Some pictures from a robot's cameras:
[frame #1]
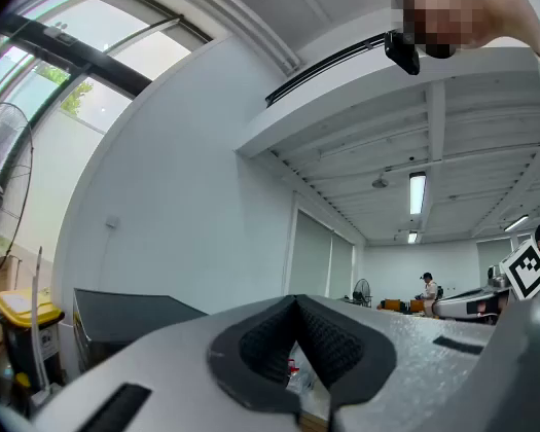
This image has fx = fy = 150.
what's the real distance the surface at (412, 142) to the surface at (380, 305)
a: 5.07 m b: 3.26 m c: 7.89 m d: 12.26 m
a: 5.07 m
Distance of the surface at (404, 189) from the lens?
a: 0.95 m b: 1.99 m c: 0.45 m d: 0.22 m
b: 1.99 m
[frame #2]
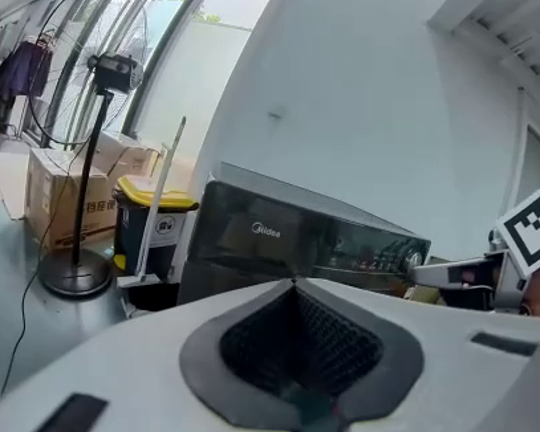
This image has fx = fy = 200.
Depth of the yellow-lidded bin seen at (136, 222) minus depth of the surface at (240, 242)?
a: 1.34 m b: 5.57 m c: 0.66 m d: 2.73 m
c: 0.66 m
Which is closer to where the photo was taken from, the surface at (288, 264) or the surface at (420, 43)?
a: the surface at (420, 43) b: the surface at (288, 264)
b: the surface at (288, 264)
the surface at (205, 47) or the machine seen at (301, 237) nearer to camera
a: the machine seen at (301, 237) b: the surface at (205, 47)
a: the machine seen at (301, 237)
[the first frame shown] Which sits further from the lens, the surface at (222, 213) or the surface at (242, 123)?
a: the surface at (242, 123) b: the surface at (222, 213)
a: the surface at (242, 123)
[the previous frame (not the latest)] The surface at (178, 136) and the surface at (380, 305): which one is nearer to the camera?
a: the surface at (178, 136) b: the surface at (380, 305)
a: the surface at (178, 136)
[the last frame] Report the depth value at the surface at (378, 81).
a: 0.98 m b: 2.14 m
a: 0.98 m
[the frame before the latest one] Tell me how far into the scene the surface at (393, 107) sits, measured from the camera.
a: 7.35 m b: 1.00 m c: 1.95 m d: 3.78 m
b: 1.00 m
